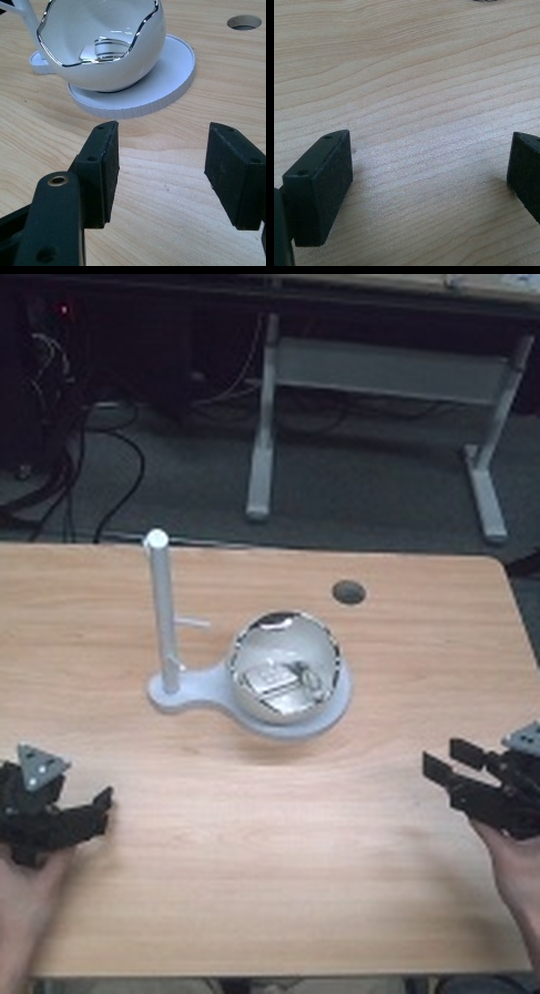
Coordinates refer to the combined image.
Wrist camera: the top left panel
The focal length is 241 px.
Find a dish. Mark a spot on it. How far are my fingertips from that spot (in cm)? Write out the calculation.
Where the fingertips would meet: at (162, 151), depth ≈ 11.2 cm
Dish: at (159, 83), depth ≈ 27.9 cm
Forward = object depth - fingertip depth = 27.9 - 11.2 = 16.7 cm
Right of the fingertips ≈ 0.9 cm
Down from the fingertips ≈ -6.6 cm
Total distance = √(forward² + right² + down²) = √(16.7² + 0.9² + (-6.6)²) = 18.0 cm
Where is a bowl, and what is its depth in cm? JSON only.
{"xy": [103, 50], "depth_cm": 28.7}
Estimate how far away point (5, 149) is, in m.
0.271
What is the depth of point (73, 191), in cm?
6.6
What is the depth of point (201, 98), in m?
0.272
